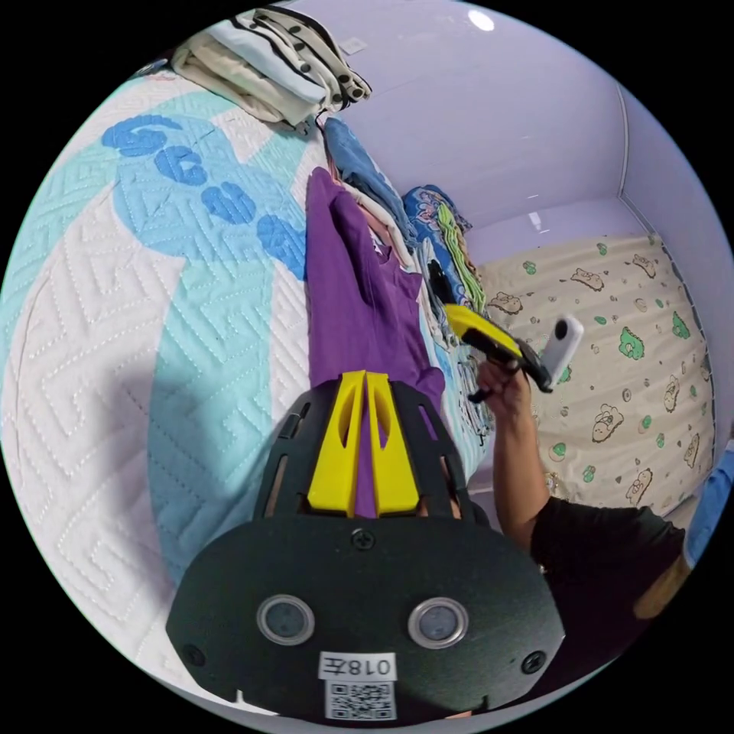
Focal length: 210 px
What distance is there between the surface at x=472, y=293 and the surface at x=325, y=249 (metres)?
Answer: Approximately 1.121m
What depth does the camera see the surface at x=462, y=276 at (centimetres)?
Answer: Approximately 111.7cm
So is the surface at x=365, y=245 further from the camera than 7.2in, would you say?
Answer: Yes
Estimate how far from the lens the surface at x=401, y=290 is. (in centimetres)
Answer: Approximately 49.5cm
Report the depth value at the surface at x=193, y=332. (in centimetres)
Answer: Approximately 10.5cm
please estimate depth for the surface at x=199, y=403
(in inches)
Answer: Approximately 4.0in
